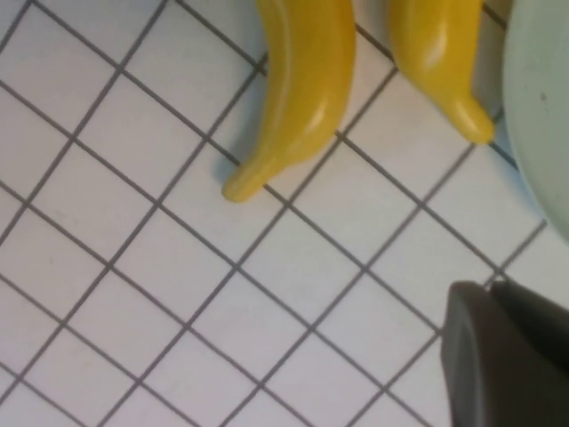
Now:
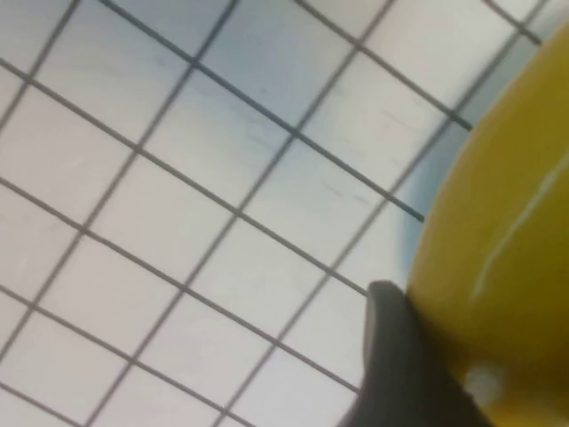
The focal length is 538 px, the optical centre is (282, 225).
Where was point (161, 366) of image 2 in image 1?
[226, 144]
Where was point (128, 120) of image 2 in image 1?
out of view
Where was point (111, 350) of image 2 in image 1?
[182, 120]
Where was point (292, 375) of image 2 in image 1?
[348, 172]
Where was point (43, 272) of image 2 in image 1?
[129, 30]
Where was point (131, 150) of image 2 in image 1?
out of view
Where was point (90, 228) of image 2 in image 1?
out of view
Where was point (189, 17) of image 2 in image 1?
out of view
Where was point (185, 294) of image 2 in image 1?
[258, 73]
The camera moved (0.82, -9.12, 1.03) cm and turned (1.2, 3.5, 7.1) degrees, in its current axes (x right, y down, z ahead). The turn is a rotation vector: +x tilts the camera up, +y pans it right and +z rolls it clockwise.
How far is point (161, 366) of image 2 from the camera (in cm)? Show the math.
Match in image 1: (226, 144)
Lens distortion: small
Corrected for the turn = (226, 144) rotated by (-1.2, -3.5, -7.1) degrees = (184, 164)
Parallax in y = 164 - 366 = -202 px
Pixels from centre = 164 - 225 = -61 px
Depth = (focal length · move down - pixels from centre · move ahead) / parallax = (538 · (-9.12) - (-61) · 1.03) / (-202) = (-4906.56 - (-62.83)) / (-202) = -4843.73 / (-202) = 24.0 cm
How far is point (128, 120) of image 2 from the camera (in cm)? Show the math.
Match in image 1: out of view, so can't triangulate
Depth by eye ≈ 21.6 cm
